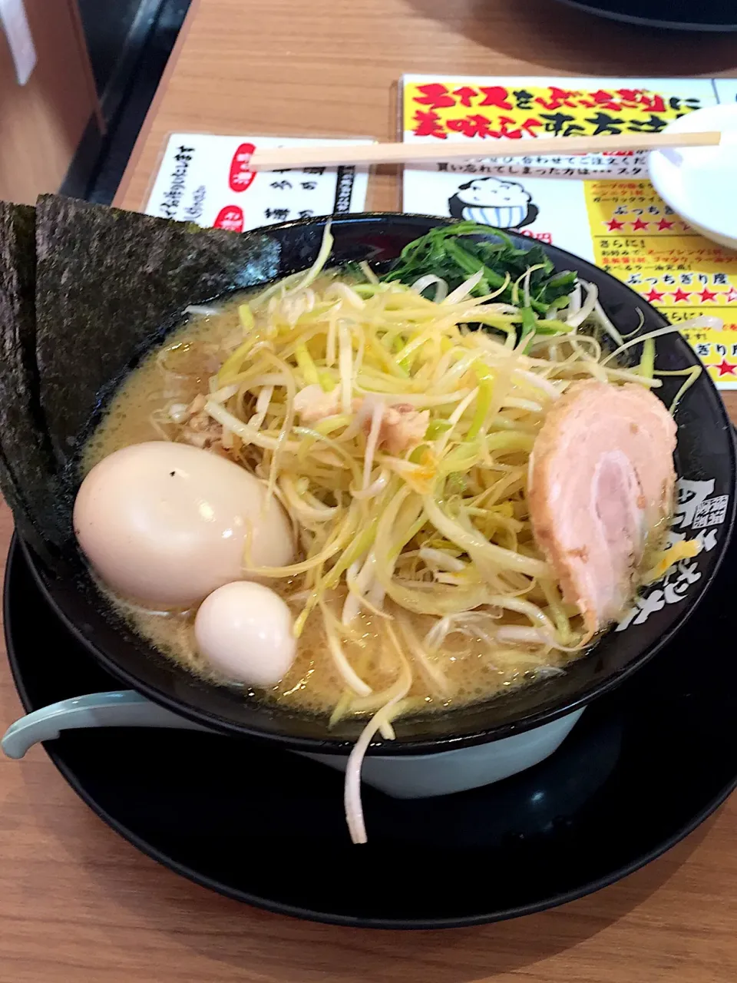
- Whats the length of the wooden chopsticks at (465, 150)
Reply in plain English.
- It comes to about 19.6 centimetres.
- Which is more close to camera, the chashu pork slice at (600, 491) or the nori seaweed sheet at (120, 297)? Reply in plain English.
- It's the chashu pork slice.
- Of the two, the boiled egg at (176, 523) and the wooden chopsticks at (465, 150), which is closest to the camera? Reply in plain English.
- Closer: the boiled egg
- How wide is the chashu pork slice at (600, 491) where the fingers would close on it? Reply in plain English.
- 3.7 centimetres wide.
- I'm wondering whether the boiled egg at (176, 523) is less wide than 2 centimetres.
- No.
- narrower than 4 centimetres, the nori seaweed sheet at (120, 297)?
- No.
